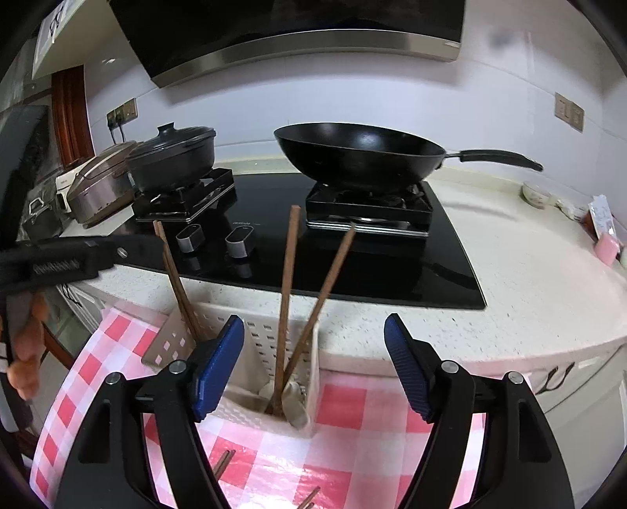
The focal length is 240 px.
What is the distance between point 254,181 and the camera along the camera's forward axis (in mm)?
635

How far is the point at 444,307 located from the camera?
0.852ft

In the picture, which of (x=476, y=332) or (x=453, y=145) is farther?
(x=453, y=145)

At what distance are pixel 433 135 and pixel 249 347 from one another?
2.309ft

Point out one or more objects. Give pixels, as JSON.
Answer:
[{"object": "rice cooker", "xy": [98, 188]}, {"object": "caddy", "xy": [274, 345]}]

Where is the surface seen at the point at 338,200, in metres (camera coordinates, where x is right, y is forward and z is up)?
(0.040, 0.398, 0.099)

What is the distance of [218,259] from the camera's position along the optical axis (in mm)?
353

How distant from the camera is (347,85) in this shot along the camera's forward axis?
54.9 cm

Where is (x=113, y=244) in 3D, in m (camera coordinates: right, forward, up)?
(-0.129, 0.114, 0.009)

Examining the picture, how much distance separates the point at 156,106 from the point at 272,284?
2.996ft

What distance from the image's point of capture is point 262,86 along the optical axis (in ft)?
1.918

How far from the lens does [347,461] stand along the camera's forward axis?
0.202 meters

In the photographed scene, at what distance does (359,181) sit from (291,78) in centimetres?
49.8

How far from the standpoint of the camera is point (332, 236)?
388 mm

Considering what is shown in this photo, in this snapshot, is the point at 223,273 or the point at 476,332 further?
the point at 223,273

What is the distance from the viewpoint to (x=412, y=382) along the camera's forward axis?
0.079m

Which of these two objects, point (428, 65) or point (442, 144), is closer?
point (428, 65)

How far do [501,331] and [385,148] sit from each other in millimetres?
425
